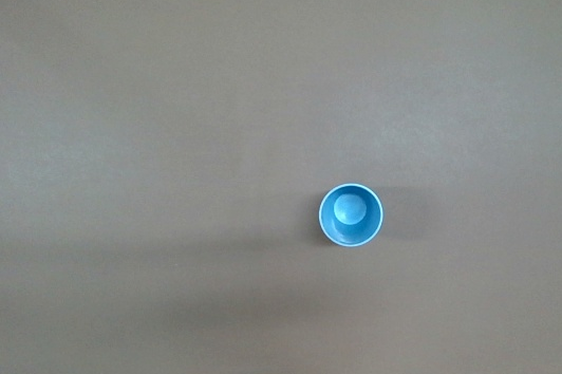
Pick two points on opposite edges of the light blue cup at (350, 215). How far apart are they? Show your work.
Physical span ≈ 9.0 cm
Opposite edges: (319, 215), (382, 215)
Apparent span = 382 - 319 = 63 px
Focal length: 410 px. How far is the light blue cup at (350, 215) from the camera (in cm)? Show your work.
Distance from the camera = focal length × physical span / apparent span = 410 × 9.0 / 63 = 58.6 cm
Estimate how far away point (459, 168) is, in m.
0.59
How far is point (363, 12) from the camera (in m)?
0.56
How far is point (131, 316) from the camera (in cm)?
64.8
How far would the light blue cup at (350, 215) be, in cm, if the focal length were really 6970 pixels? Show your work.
Distance from the camera = focal length × physical span / apparent span = 6970 × 9.0 / 63 = 995.7 cm
